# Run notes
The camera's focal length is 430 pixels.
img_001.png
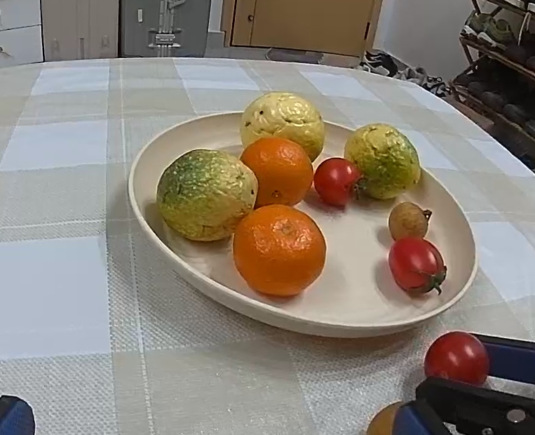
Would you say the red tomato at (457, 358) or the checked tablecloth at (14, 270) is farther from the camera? the checked tablecloth
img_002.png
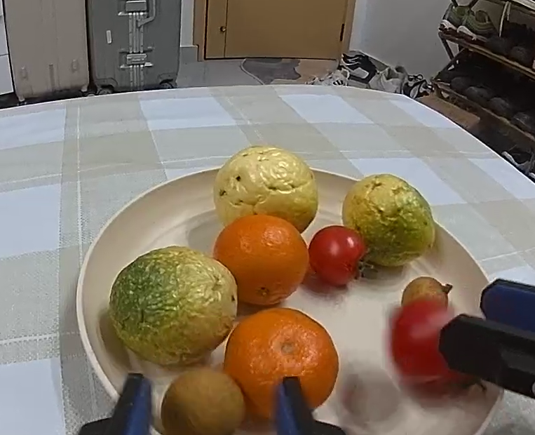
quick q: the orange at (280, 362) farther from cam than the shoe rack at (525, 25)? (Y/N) N
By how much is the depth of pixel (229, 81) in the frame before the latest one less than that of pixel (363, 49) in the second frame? 77.1 in
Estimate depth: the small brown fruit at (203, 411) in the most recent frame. 4.6 in
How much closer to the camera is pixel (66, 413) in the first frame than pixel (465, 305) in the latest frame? 2.8 in
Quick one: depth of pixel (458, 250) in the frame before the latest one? 9.1 in
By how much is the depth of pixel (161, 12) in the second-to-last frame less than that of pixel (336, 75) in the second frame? 16.7 in
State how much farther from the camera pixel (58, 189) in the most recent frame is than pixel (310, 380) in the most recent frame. 5.2 in
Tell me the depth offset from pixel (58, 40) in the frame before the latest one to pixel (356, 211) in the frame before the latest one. -44.8 in
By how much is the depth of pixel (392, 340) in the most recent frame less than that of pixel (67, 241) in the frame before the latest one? 2.1 in
